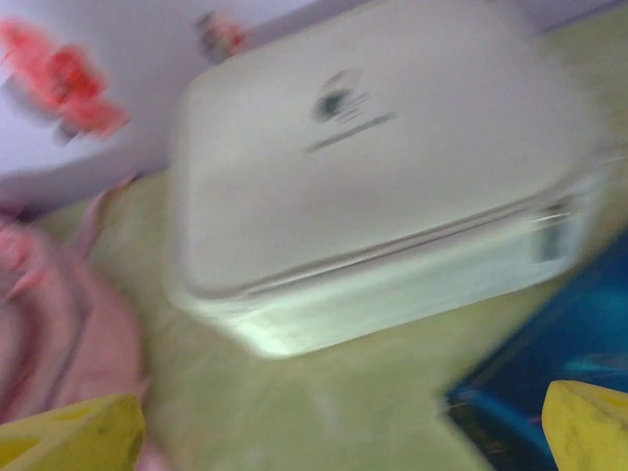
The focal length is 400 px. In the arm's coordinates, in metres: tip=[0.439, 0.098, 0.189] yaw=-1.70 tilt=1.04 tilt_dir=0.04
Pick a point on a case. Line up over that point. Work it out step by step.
Case: pixel (384, 176)
Where the gripper would land: (428, 468)
Gap right in the image ≈ 0.006 m (as if seen from straight overhead; perspective puts the point's pixel left of the landing spot)
Gap up in the image ≈ 0.136 m
Image right, in the arm's axes = (cos(yaw), sin(yaw)) = (cos(-1.70), sin(-1.70)) = (-0.129, -0.992)
Image up, in the arm's axes = (-sin(yaw), cos(yaw)) = (0.992, -0.129)
Move = gap right × image right + gap up × image up = 0.006 × (-0.129, -0.992) + 0.136 × (0.992, -0.129) = (0.134, -0.023) m
Target = tip + move = (0.439, 0.098) + (0.134, -0.023) = (0.573, 0.075) m
Length of the move = √(0.134² + (-0.023)²) = 0.136 m
Already lined up (within 0.02 m)? 0.136 ≥ 0.02, so no
